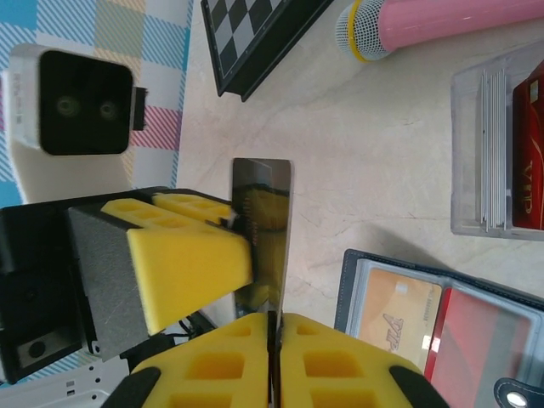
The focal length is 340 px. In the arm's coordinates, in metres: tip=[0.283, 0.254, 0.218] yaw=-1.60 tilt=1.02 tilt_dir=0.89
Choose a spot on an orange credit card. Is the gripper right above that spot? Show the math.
Orange credit card: pixel (401, 303)
Where the gripper would land: (521, 271)
Gap right in the image ≈ -0.075 m
Gap up in the image ≈ -0.030 m
Image right, in the arm's axes = (cos(yaw), sin(yaw)) = (cos(-1.60), sin(-1.60)) = (-0.029, -1.000)
Image up, in the arm's axes = (-sin(yaw), cos(yaw)) = (1.000, -0.029)
Move = gap right × image right + gap up × image up = -0.075 × (-0.029, -1.000) + (-0.030) × (1.000, -0.029) = (-0.028, 0.076) m
Target = tip + move = (0.283, 0.254) + (-0.028, 0.076) = (0.255, 0.330) m
Length of the move = √((-0.028)² + 0.076²) = 0.081 m
Lined up (within 0.02 m)? 0.081 ≥ 0.02, so no
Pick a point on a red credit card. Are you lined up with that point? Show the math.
Red credit card: pixel (478, 342)
Where the gripper would land: (521, 271)
Gap right in the image ≈ -0.025 m
Gap up in the image ≈ -0.050 m
Image right, in the arm's axes = (cos(yaw), sin(yaw)) = (cos(-1.60), sin(-1.60)) = (-0.029, -1.000)
Image up, in the arm's axes = (-sin(yaw), cos(yaw)) = (1.000, -0.029)
Move = gap right × image right + gap up × image up = -0.025 × (-0.029, -1.000) + (-0.050) × (1.000, -0.029) = (-0.049, 0.026) m
Target = tip + move = (0.283, 0.254) + (-0.049, 0.026) = (0.234, 0.280) m
Length of the move = √((-0.049)² + 0.026²) = 0.055 m
Lined up (within 0.02 m)? 0.055 ≥ 0.02, so no
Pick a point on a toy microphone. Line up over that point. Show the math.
Toy microphone: pixel (372, 27)
Where the gripper would land: (521, 271)
Gap right in the image ≈ -0.072 m
Gap up in the image ≈ 0.188 m
Image right, in the arm's axes = (cos(yaw), sin(yaw)) = (cos(-1.60), sin(-1.60)) = (-0.029, -1.000)
Image up, in the arm's axes = (-sin(yaw), cos(yaw)) = (1.000, -0.029)
Move = gap right × image right + gap up × image up = -0.072 × (-0.029, -1.000) + 0.188 × (1.000, -0.029) = (0.190, 0.067) m
Target = tip + move = (0.283, 0.254) + (0.190, 0.067) = (0.473, 0.321) m
Length of the move = √(0.190² + 0.067²) = 0.201 m
Lined up already (within 0.02 m)? 0.201 ≥ 0.02, so no
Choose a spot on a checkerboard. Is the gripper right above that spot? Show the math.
Checkerboard: pixel (239, 20)
Where the gripper would land: (521, 271)
Gap right in the image ≈ -0.272 m
Gap up in the image ≈ 0.303 m
Image right, in the arm's axes = (cos(yaw), sin(yaw)) = (cos(-1.60), sin(-1.60)) = (-0.029, -1.000)
Image up, in the arm's axes = (-sin(yaw), cos(yaw)) = (1.000, -0.029)
Move = gap right × image right + gap up × image up = -0.272 × (-0.029, -1.000) + 0.303 × (1.000, -0.029) = (0.311, 0.263) m
Target = tip + move = (0.283, 0.254) + (0.311, 0.263) = (0.594, 0.517) m
Length of the move = √(0.311² + 0.263²) = 0.407 m
Lined up (within 0.02 m)? 0.407 ≥ 0.02, so no
